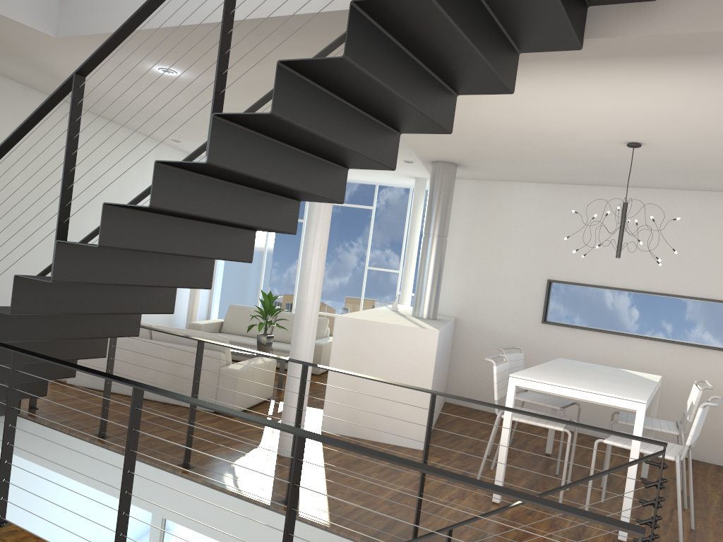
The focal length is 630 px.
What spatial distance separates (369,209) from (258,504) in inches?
249

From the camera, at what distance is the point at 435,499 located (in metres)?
3.44

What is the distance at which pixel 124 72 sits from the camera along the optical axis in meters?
4.58

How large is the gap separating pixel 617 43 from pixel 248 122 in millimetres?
1453

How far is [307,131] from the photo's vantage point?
2191 mm

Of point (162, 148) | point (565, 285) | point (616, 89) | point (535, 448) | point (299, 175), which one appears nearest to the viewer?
point (299, 175)

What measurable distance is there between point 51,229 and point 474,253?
4.07m

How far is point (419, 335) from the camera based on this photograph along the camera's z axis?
4.37 meters

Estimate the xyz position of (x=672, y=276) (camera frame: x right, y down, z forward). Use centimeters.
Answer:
(261, -9, 525)

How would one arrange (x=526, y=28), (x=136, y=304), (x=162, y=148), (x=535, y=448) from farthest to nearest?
1. (x=162, y=148)
2. (x=535, y=448)
3. (x=136, y=304)
4. (x=526, y=28)

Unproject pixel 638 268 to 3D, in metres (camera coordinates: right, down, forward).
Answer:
(2.38, -0.16, 5.38)

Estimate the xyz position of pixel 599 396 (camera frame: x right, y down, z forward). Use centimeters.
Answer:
(123, 57, 325)

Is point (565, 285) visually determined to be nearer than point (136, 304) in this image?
No

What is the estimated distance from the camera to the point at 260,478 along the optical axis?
3.41 metres

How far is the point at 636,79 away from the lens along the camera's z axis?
2.78 metres

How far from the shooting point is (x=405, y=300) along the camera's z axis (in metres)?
7.81

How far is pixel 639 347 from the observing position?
536 cm

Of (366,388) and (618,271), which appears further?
(618,271)

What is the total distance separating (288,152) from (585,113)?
5.92 ft

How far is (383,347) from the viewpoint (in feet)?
14.5

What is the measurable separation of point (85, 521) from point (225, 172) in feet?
20.4

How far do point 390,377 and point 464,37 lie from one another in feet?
9.17

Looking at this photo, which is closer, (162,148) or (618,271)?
(618,271)
